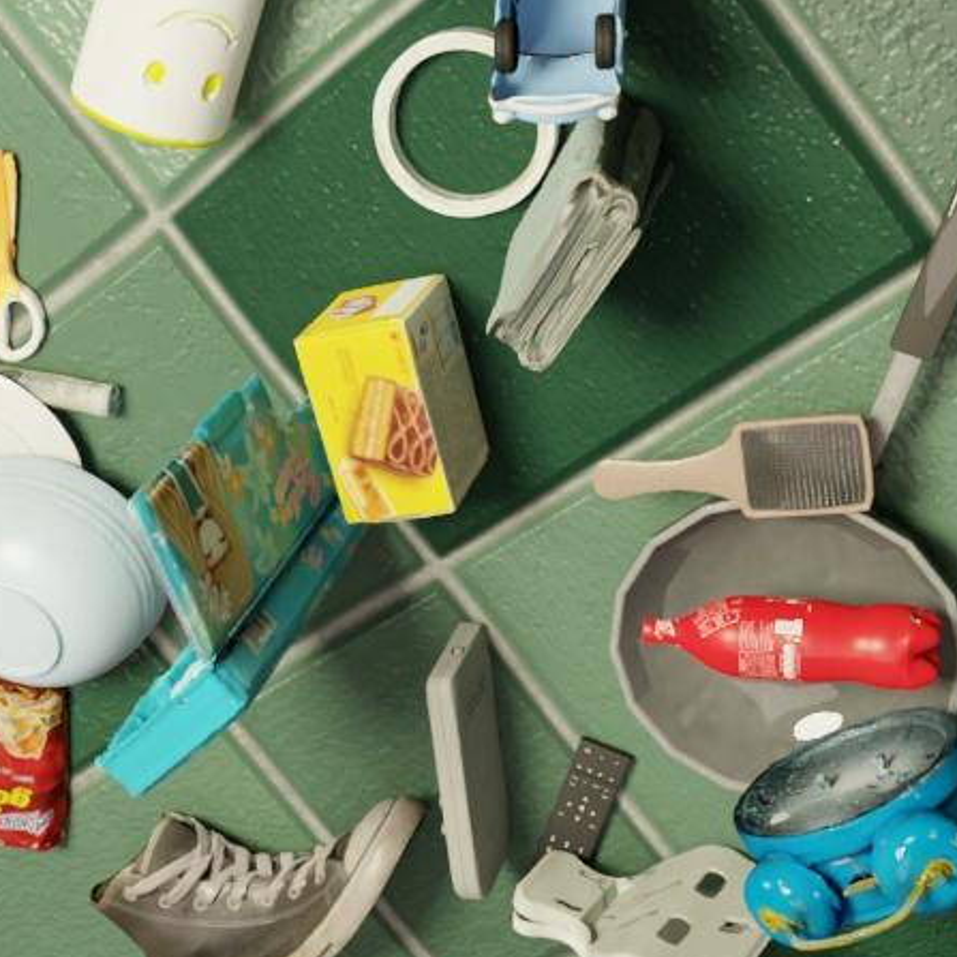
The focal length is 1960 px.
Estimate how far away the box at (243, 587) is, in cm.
101.1
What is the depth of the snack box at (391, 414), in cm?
102.0
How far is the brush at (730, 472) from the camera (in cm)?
96.4
